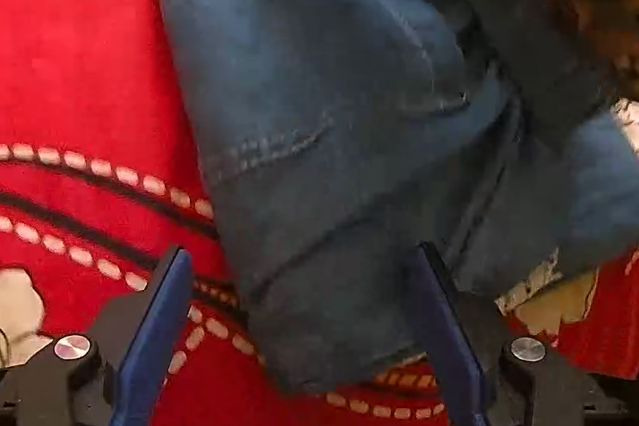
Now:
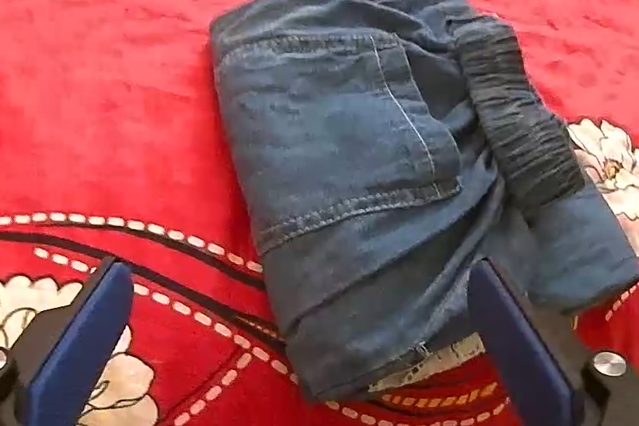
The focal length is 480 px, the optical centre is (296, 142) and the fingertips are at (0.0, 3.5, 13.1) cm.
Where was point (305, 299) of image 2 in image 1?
[274, 251]
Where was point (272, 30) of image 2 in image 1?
out of view
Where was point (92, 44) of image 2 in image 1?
out of view
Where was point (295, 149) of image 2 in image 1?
[255, 55]
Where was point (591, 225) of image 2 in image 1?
[614, 161]
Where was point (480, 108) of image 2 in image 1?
[479, 8]
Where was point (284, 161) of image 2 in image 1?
[241, 69]
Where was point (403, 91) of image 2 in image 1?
out of view
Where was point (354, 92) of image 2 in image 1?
out of view
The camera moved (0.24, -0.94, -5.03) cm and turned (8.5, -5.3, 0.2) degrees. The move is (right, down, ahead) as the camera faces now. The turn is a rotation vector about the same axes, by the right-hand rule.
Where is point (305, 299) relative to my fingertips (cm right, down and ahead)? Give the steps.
Match in image 1: (274, 251)
Lens distortion: too large to triangulate
Depth by eye ≈ 16.5 cm
Right of the camera ≈ 0.3 cm
Down from the camera ≈ 5.6 cm
Offset = (right, down, depth) - fingertips = (0.3, 5.6, 16.5) - (0.0, 3.5, 13.1) = (0.3, 2.1, 3.4) cm
Between the fingers? no
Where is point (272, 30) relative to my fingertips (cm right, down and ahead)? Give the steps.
Match in image 1: out of view, so can't triangulate
Depth by eye ≈ 23.4 cm
Right of the camera = (x - centre x) × depth / focal length = (272 - 296) × 23.4 / 480 = -1.2 cm
Down from the camera = (y - centre y) × depth / focal length = (30 - 142) × 23.4 / 480 = -5.5 cm
Offset = (right, down, depth) - fingertips = (-1.2, -5.5, 23.4) - (0.0, 3.5, 13.1) = (-1.2, -9.0, 10.3) cm
Between the fingers? no
